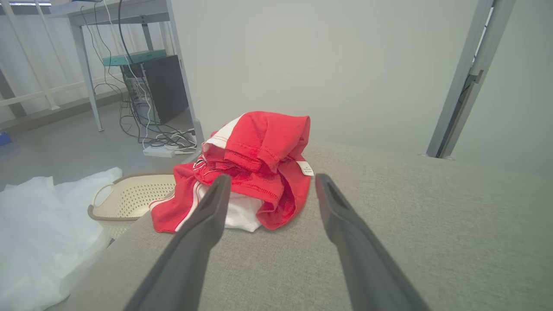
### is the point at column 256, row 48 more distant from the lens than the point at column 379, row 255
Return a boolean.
true

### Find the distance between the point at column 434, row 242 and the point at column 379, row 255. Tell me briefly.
Straight line: 24.4 cm.

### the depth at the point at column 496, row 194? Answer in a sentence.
I'd estimate 31.1 cm.

